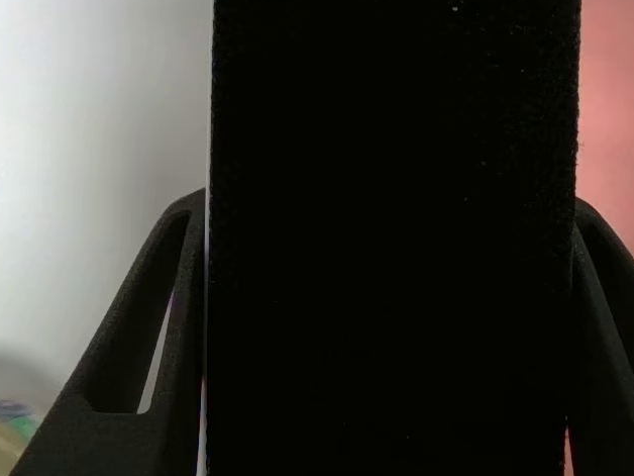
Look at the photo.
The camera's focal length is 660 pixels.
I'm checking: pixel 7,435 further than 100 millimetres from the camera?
yes
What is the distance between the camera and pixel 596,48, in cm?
21.6 centimetres
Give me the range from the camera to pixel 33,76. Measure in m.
0.252 metres
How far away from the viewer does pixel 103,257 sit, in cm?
24.5 centimetres
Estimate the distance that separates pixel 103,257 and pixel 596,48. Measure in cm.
18.8 centimetres
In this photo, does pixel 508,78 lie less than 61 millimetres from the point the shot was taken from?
no
